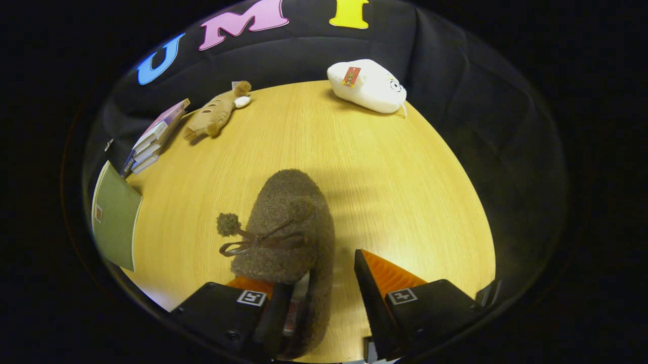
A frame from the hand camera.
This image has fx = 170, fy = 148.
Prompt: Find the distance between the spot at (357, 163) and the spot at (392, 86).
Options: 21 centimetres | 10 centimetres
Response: 21 centimetres

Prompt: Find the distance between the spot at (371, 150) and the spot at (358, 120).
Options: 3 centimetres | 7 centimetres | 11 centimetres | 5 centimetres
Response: 11 centimetres

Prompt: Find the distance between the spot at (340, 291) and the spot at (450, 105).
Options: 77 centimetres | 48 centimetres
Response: 77 centimetres

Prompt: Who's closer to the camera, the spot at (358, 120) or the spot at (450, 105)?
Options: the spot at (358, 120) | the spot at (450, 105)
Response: the spot at (358, 120)

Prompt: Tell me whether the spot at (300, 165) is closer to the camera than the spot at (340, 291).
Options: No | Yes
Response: No

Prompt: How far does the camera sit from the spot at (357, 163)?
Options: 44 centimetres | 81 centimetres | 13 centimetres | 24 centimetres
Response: 24 centimetres

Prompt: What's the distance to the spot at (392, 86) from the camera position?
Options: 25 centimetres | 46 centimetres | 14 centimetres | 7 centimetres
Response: 25 centimetres

